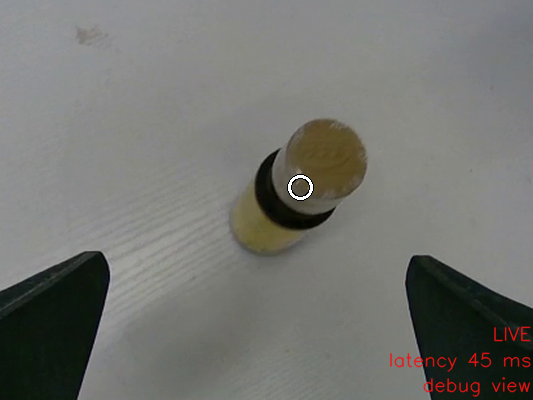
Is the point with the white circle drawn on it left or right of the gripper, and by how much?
1.4 cm to the right
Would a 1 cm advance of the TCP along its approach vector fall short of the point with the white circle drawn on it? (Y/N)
Y
